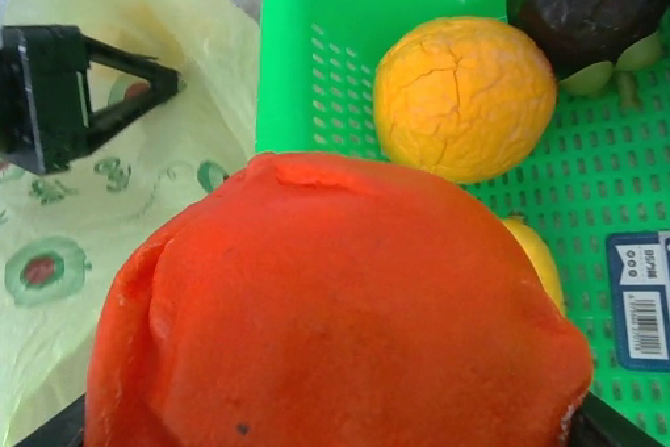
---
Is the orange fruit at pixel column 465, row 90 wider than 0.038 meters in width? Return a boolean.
True
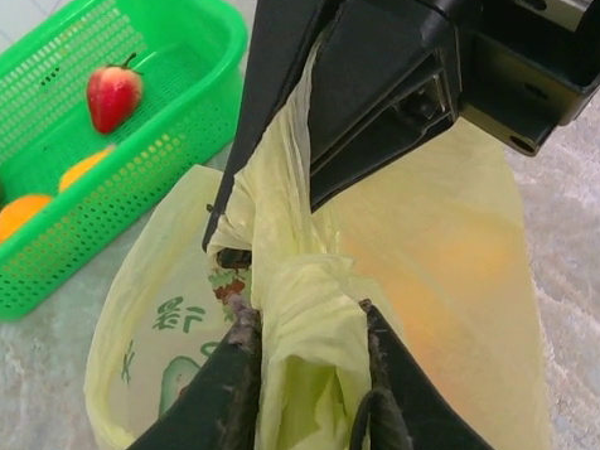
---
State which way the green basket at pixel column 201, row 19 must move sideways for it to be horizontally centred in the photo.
right
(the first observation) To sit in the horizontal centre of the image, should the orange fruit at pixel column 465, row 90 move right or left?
left
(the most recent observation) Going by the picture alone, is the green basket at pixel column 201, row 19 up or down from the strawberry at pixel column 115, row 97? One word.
up
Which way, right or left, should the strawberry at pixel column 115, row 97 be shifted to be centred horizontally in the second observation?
right
